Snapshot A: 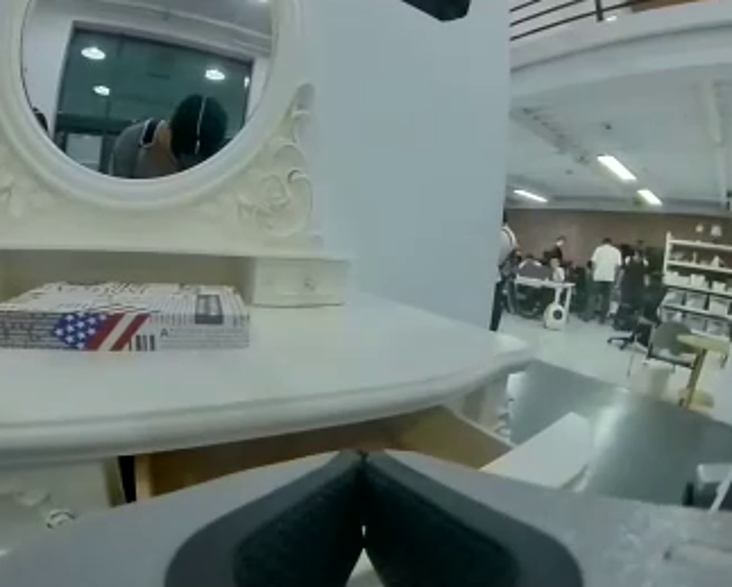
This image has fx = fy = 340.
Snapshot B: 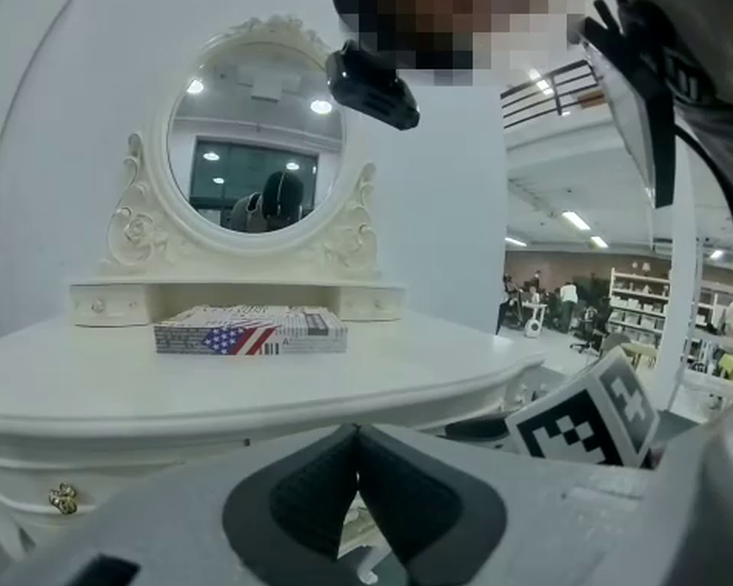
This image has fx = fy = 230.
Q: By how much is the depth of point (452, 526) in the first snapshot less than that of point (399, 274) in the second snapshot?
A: 63.7 cm
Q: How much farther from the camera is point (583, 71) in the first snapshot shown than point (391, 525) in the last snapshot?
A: 225.1 cm
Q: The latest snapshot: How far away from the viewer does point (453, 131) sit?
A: 77.7 cm
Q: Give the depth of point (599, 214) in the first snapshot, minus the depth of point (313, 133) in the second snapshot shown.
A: 407.2 cm
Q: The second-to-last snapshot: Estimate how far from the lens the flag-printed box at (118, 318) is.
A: 27.2 cm
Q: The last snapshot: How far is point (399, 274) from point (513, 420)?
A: 59.7 cm
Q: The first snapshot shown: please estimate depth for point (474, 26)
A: 87.6 cm
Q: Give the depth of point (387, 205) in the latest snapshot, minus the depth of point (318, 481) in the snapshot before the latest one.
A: 57.6 cm
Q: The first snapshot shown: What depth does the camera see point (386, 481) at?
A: 9.2 cm
